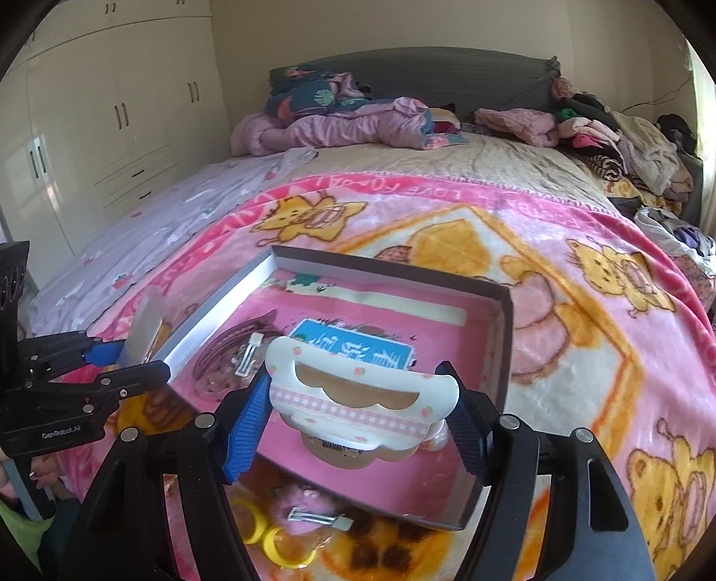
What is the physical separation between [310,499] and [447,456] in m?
0.102

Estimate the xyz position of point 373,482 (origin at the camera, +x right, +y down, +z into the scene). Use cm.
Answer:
(1.1, 13.5, 16.4)

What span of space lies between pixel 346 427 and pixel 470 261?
1.076 feet

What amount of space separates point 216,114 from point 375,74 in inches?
65.27

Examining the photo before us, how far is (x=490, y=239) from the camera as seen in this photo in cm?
40.2

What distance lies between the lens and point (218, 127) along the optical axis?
7.209 ft

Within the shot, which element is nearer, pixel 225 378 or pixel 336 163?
pixel 225 378

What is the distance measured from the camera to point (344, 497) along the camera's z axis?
0.129 metres

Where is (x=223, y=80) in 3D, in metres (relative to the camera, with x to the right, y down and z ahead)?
(-1.349, -2.131, 1.978)

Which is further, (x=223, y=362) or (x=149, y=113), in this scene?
(x=149, y=113)

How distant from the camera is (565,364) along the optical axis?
212 millimetres

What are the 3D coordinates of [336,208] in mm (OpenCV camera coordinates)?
(-42, -160, 529)

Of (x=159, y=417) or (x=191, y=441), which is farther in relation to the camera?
(x=159, y=417)

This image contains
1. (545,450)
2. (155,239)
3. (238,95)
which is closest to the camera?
(545,450)

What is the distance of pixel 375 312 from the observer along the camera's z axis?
0.298 m

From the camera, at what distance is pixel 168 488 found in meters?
0.155

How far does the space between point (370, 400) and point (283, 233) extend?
16.83 inches

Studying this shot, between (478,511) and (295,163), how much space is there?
109.1cm

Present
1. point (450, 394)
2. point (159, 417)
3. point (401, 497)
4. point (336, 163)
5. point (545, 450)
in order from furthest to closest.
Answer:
point (336, 163)
point (159, 417)
point (401, 497)
point (450, 394)
point (545, 450)

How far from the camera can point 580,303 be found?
0.269 meters

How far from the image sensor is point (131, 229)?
738 mm

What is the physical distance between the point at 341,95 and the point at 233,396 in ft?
5.023

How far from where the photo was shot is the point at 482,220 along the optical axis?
453 mm
